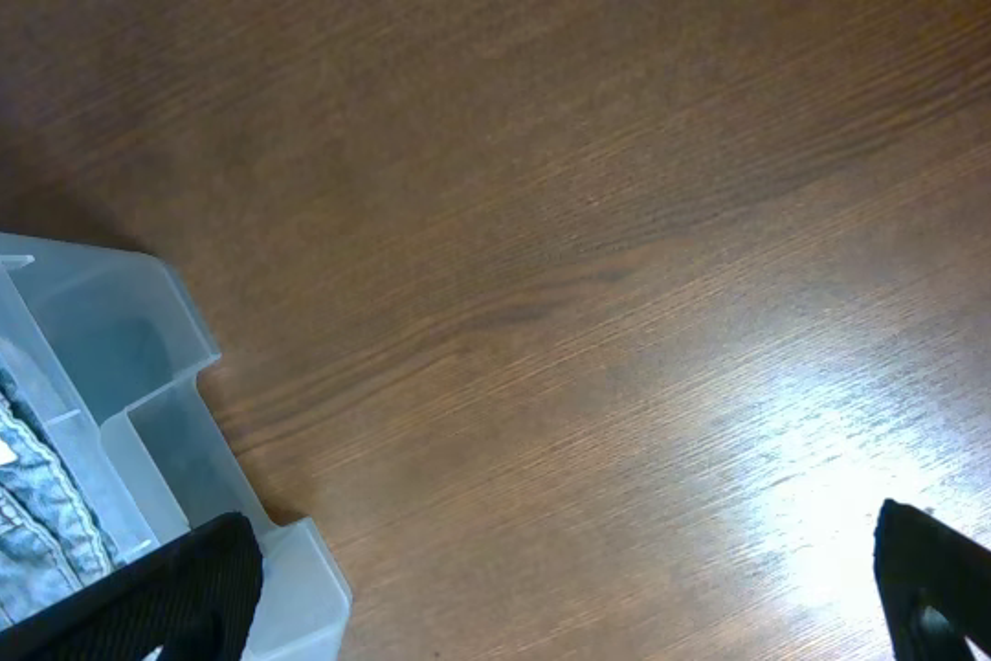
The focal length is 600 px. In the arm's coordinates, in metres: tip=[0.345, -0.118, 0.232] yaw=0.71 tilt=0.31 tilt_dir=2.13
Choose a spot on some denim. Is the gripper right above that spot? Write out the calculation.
Denim: at (19, 577)
Spot straight below the gripper: (522, 340)
Error right in the image ≈ -0.204 m
Error up in the image ≈ -0.084 m
Image right, in the arm's axes = (cos(yaw), sin(yaw)) = (cos(0.71), sin(0.71)) = (0.758, 0.652)
Image up, in the arm's axes = (-sin(yaw), cos(yaw)) = (-0.652, 0.758)
Move = error right × image right + error up × image up = -0.204 × (0.758, 0.652) + (-0.084) × (-0.652, 0.758) = (-0.100, -0.197) m
New position = tip + move = (0.345, -0.118) + (-0.100, -0.197) = (0.245, -0.315) m
Length of the move = √((-0.100)² + (-0.197)²) = 0.221 m
Lined up (within 0.02 m)? 0.221 ≥ 0.02, so no
